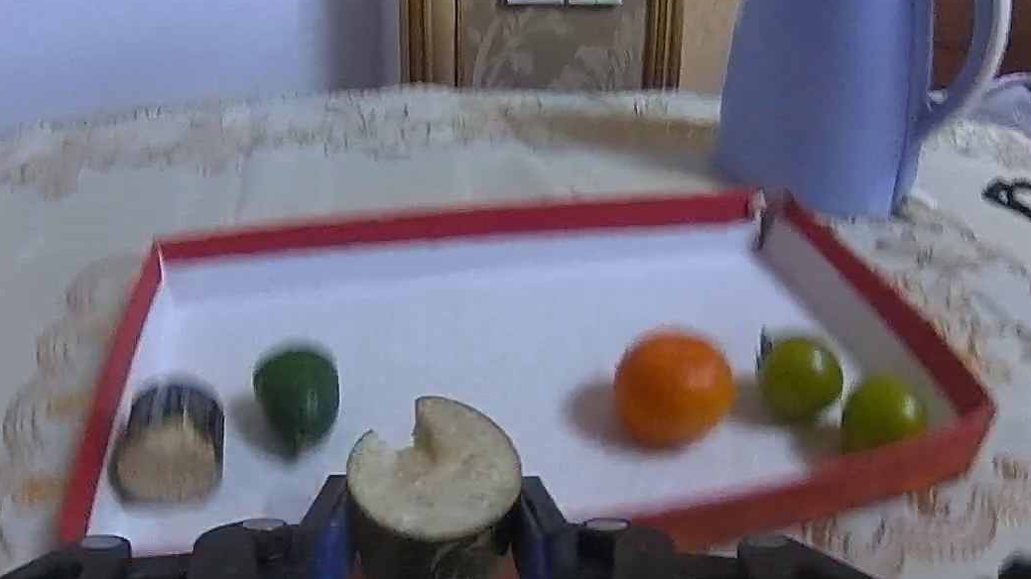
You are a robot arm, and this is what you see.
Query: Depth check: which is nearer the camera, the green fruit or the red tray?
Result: the red tray
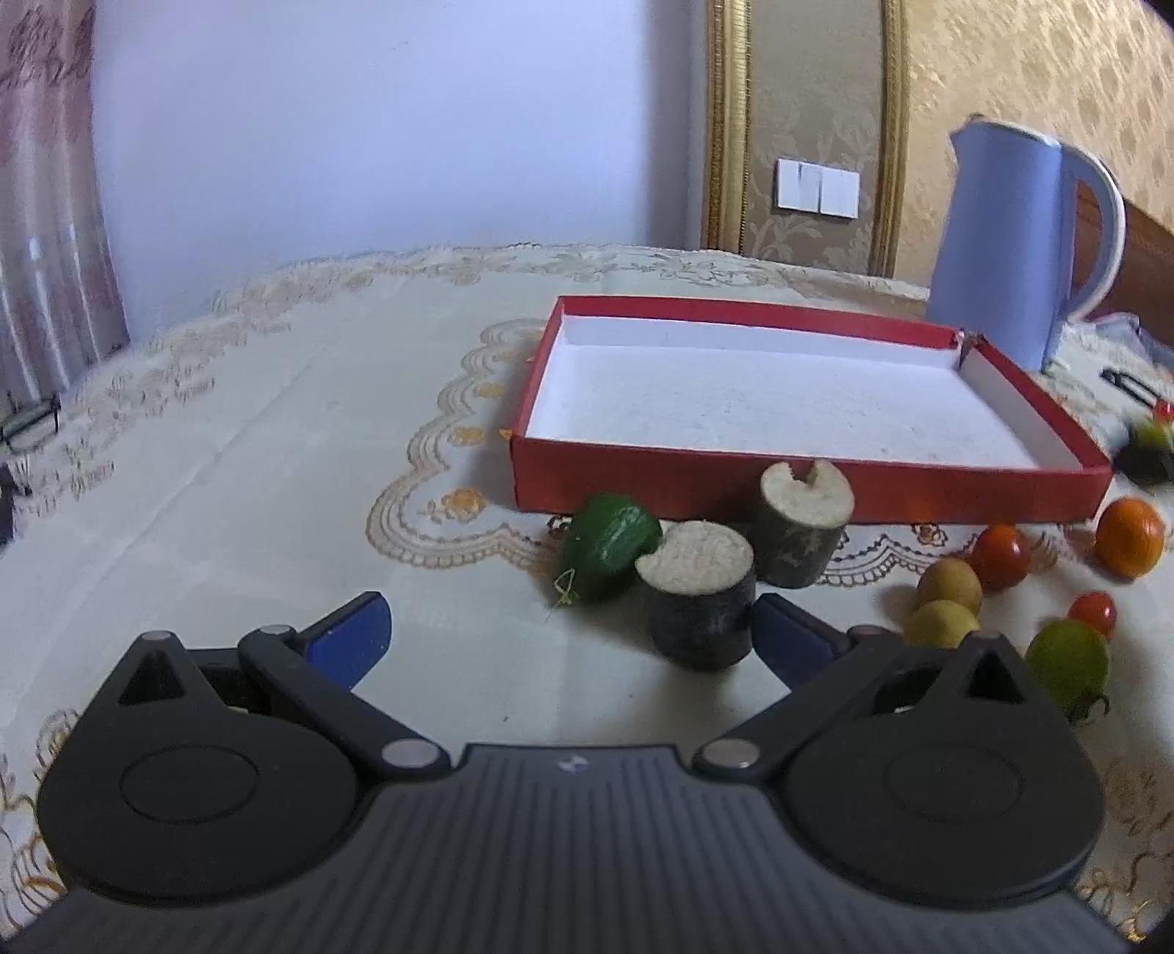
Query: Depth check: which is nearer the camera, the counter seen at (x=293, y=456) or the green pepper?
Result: the green pepper
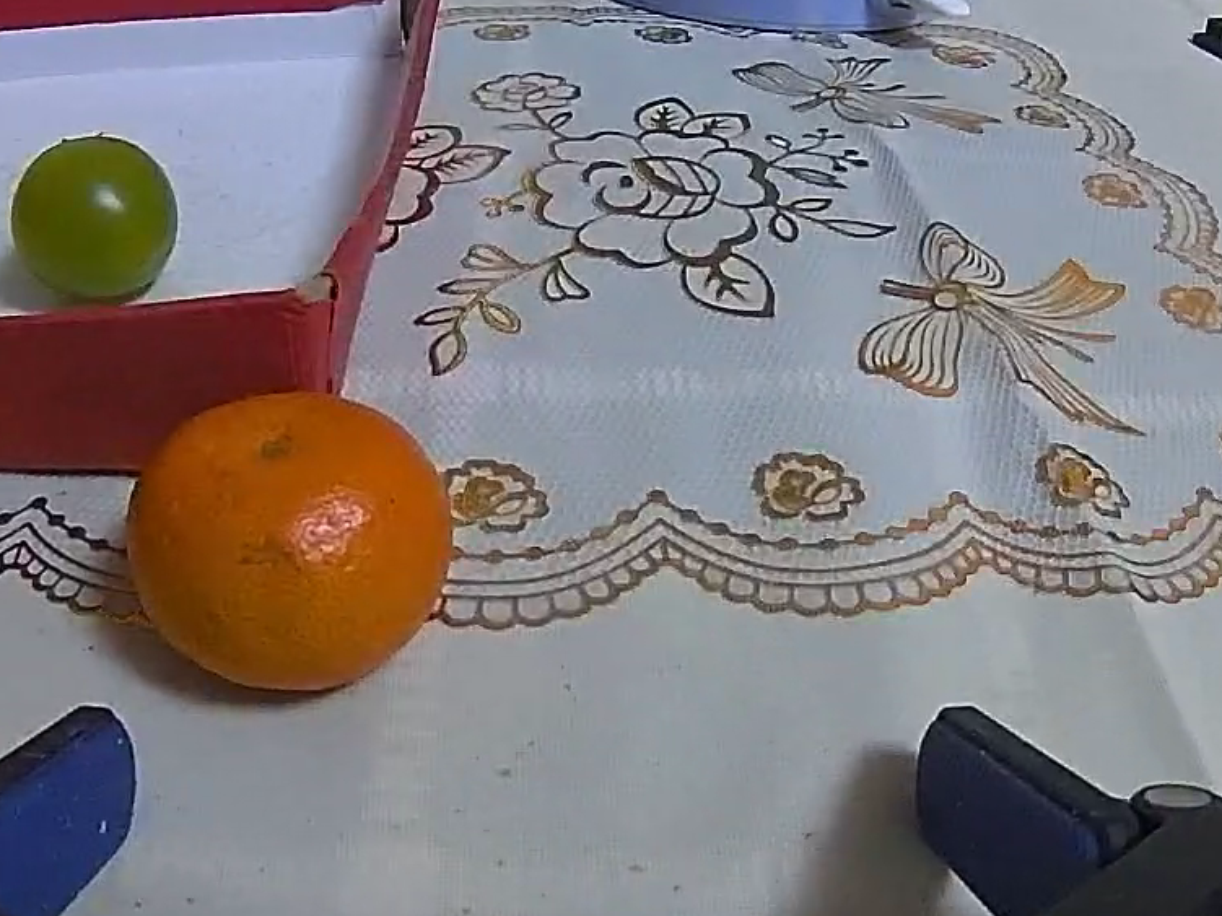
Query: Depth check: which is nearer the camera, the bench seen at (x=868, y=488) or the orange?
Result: the orange
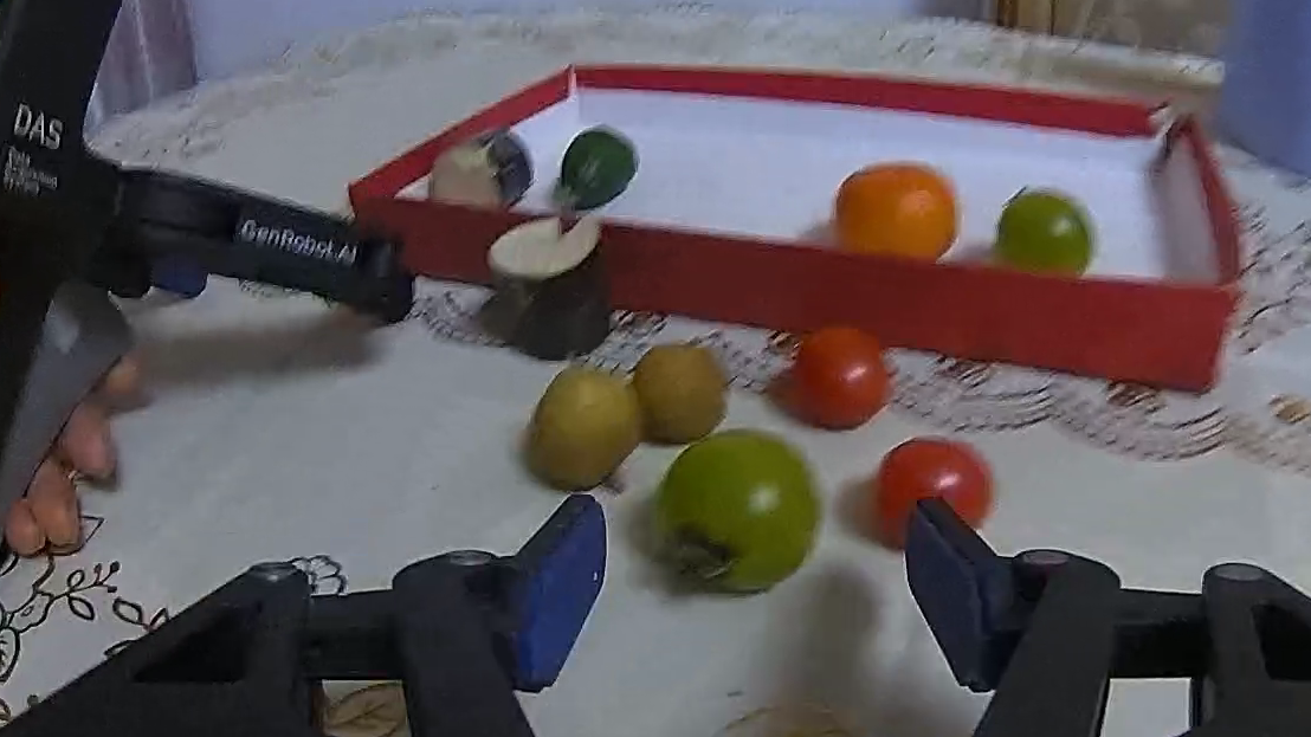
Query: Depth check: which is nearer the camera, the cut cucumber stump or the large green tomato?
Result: the large green tomato
